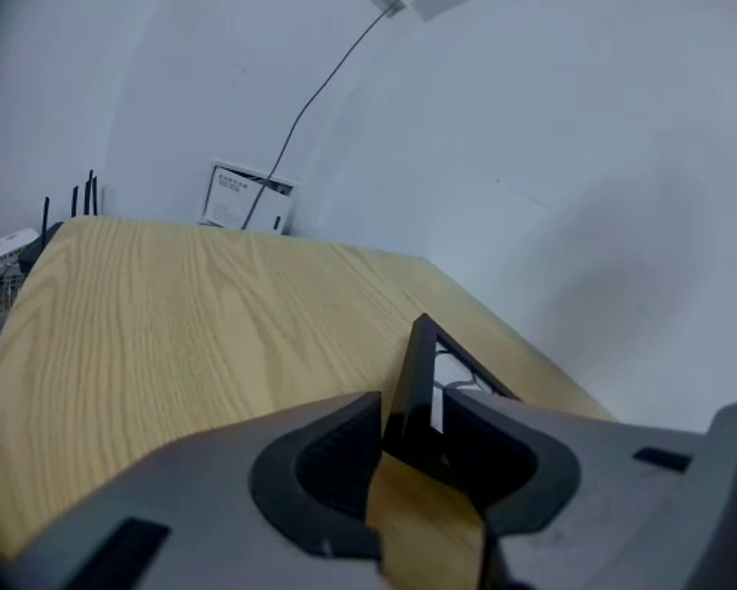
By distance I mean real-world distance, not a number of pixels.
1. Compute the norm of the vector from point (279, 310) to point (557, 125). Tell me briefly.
Straight-line distance, point (279, 310) to point (557, 125): 58.2 cm.
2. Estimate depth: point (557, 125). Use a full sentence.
The z-distance from the camera to point (557, 125) is 28.1 cm.
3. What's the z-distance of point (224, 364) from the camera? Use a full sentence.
Looking through the camera, point (224, 364) is about 13.0 cm away.
